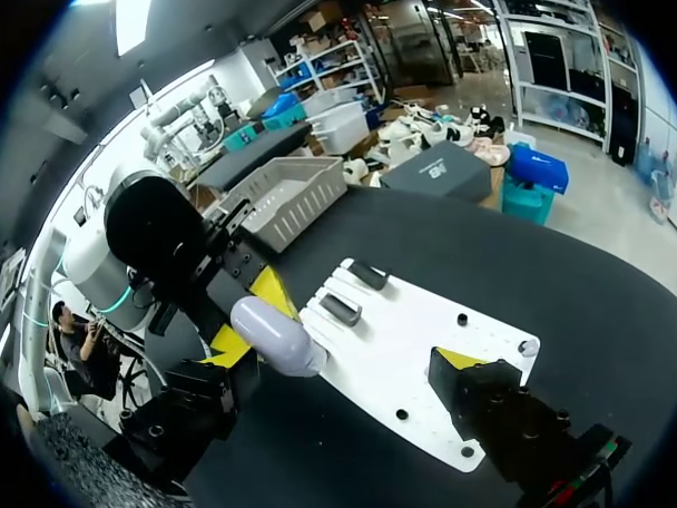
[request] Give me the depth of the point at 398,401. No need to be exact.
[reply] 20 centimeters
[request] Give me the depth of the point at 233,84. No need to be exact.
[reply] 336 centimeters
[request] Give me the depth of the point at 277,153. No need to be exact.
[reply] 128 centimeters
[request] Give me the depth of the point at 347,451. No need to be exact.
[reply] 19 centimeters
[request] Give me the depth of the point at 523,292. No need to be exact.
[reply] 22 centimeters
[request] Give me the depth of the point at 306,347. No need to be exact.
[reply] 10 centimeters
